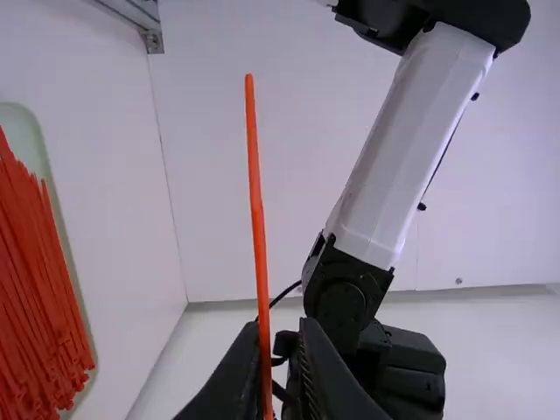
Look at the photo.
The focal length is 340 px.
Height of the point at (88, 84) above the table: 0.0 centimeters.
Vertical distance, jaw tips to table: 28.9 centimeters.
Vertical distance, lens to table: 29.2 centimeters.
